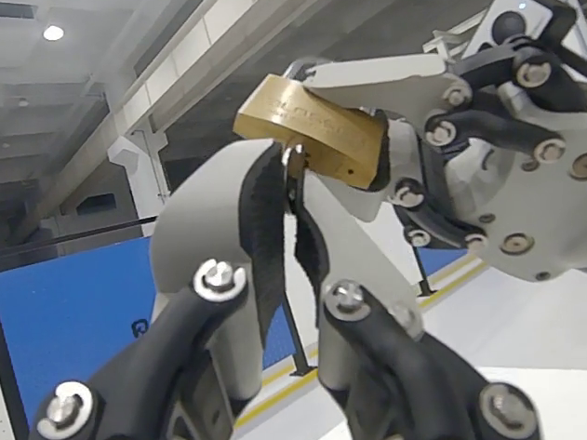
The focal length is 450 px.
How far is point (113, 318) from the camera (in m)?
2.06
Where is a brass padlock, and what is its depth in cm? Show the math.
Pixel: (343, 140)
Edge pixels: (247, 99), (378, 159)
Apparent size = sqrt((378 - 247)^2 + (159 - 99)^2) = 144 px
True size ≈ 5.1 cm
Depth = focal length * true size / apparent size = 450 * 5.1 / 144 = 15.9 cm
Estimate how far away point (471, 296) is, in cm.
309.0
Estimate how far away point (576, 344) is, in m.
1.94
